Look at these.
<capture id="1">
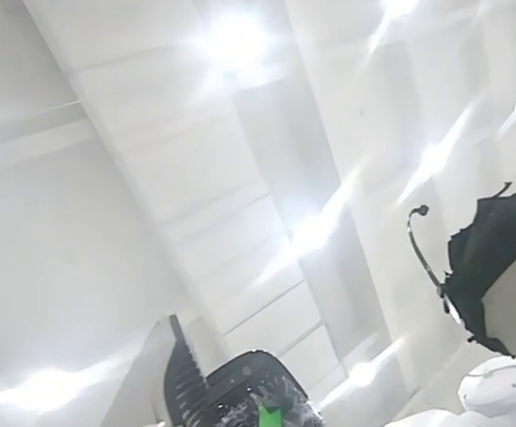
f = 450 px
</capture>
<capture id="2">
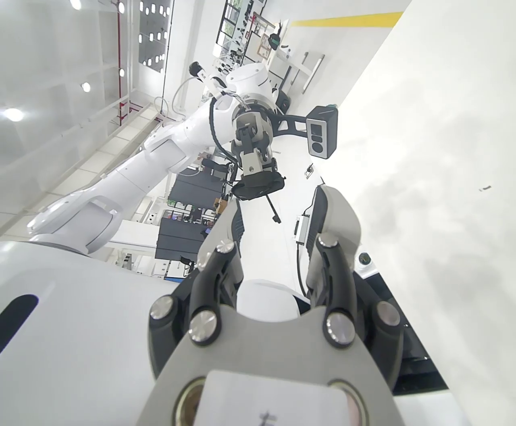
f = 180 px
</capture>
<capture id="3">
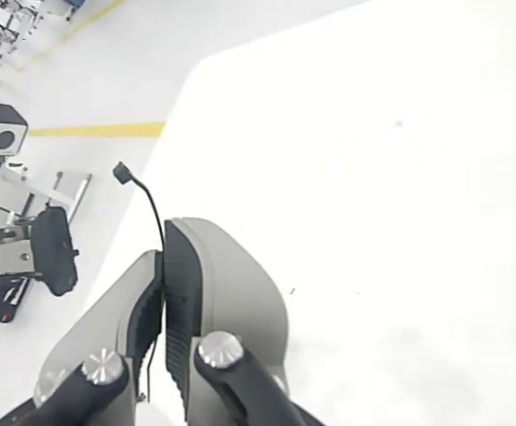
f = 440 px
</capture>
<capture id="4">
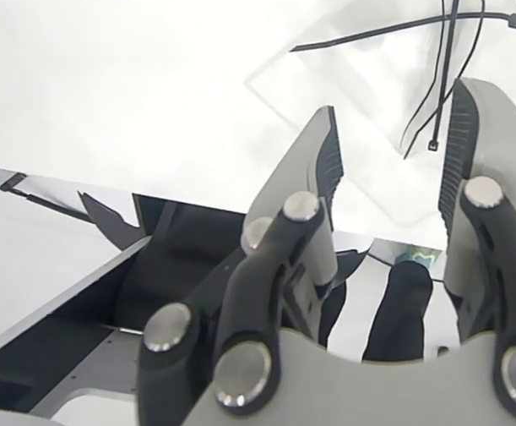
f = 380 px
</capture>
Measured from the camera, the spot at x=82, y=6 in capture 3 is 4.86 m away.
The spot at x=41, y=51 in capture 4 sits 0.21 m from the camera.
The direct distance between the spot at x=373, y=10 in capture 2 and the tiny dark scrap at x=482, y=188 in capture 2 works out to 2.29 m.
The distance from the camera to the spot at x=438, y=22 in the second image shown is 0.38 m.
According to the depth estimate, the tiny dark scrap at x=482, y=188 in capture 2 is 0.26 m from the camera.
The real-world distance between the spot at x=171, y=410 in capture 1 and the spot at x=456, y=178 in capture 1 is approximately 6.36 m.
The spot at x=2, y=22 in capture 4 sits 0.20 m from the camera.
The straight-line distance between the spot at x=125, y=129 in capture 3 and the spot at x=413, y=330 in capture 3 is 2.69 m.
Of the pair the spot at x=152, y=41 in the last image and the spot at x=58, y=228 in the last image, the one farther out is the spot at x=58, y=228 in the last image.
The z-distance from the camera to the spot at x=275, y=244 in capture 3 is 0.54 m.
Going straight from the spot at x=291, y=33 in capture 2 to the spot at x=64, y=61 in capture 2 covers 5.16 m.
